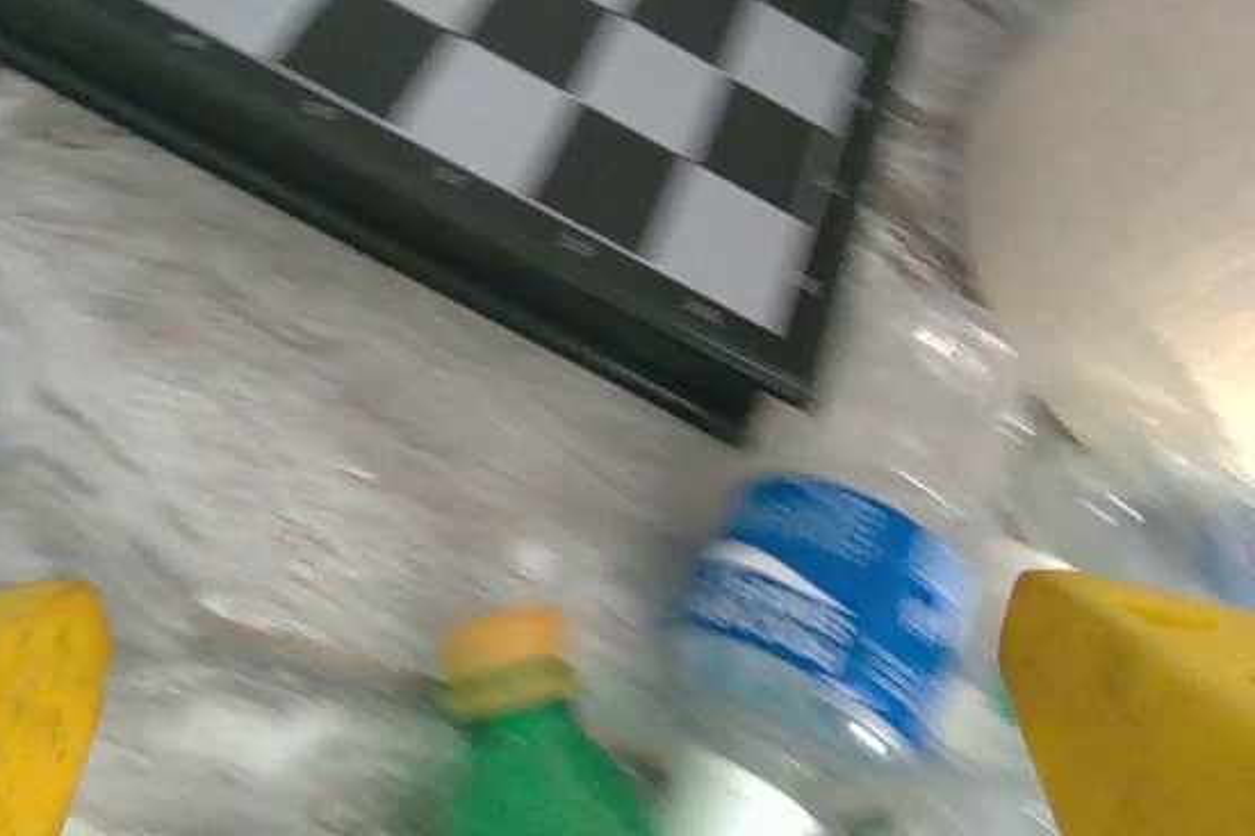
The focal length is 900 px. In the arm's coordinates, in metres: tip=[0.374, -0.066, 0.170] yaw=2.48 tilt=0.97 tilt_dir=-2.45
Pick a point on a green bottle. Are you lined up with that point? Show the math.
Green bottle: at (543, 780)
Going straight down, the gripper lands at: (368, 707)
Gap right in the picture ≈ 0.032 m
Gap up in the picture ≈ -0.015 m
Picture right, in the arm's axes = (cos(yaw), sin(yaw)) = (cos(2.48), sin(2.48)) = (-0.789, 0.614)
Picture up, in the arm's axes = (-sin(yaw), cos(yaw)) = (-0.614, -0.789)
Move = gap right × picture right + gap up × picture up = 0.032 × (-0.789, 0.614) + (-0.015) × (-0.614, -0.789) = (-0.016, 0.031) m
Target = tip + move = (0.374, -0.066) + (-0.016, 0.031) = (0.358, -0.035) m
Distance to move = √((-0.016)² + 0.031²) = 0.035 m
Lined up (within 0.02 m)? 0.035 ≥ 0.02, so no
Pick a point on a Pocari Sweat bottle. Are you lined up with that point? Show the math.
Pocari Sweat bottle: at (823, 625)
Going straight down, the gripper lands at: (368, 707)
Gap right in the picture ≈ 0.092 m
Gap up in the picture ≈ 0.015 m
Picture right, in the arm's axes = (cos(yaw), sin(yaw)) = (cos(2.48), sin(2.48)) = (-0.789, 0.614)
Picture up, in the arm's axes = (-sin(yaw), cos(yaw)) = (-0.614, -0.789)
Move = gap right × picture right + gap up × picture up = 0.092 × (-0.789, 0.614) + 0.015 × (-0.614, -0.789) = (-0.082, 0.045) m
Target = tip + move = (0.374, -0.066) + (-0.082, 0.045) = (0.292, -0.021) m
Distance to move = √((-0.082)² + 0.045²) = 0.094 m
Lined up (within 0.02 m)? 0.094 ≥ 0.02, so no
